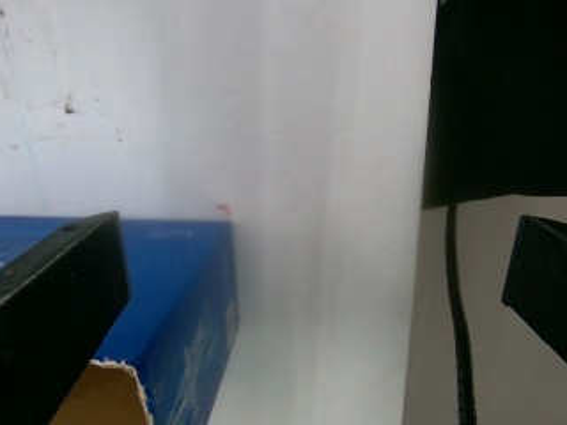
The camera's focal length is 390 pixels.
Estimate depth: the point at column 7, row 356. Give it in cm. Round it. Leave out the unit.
6

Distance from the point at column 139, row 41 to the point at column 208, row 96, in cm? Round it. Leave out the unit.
6

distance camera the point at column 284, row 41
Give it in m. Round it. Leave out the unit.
0.25

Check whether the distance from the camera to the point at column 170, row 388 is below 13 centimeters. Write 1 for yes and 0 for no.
0

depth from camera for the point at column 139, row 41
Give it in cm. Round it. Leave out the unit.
26

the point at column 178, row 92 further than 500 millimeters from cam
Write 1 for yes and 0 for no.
0

